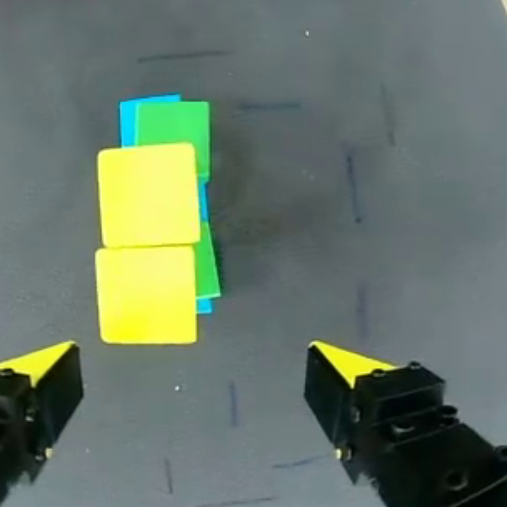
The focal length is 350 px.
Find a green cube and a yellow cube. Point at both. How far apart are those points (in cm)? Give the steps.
Green cube: pixel (182, 122), depth ≈ 13.3 cm
Yellow cube: pixel (145, 286), depth ≈ 10.4 cm
Difference across the image ≈ 5.9 cm
Depth difference = 13.3 - 10.4 = 2.9 cm
Total distance = √(difference across the image² + depth difference²) = √(5.9² + 2.9²) = 6.6 cm
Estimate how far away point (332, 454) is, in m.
0.194
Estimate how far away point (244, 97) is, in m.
0.193
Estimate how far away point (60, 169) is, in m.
0.191
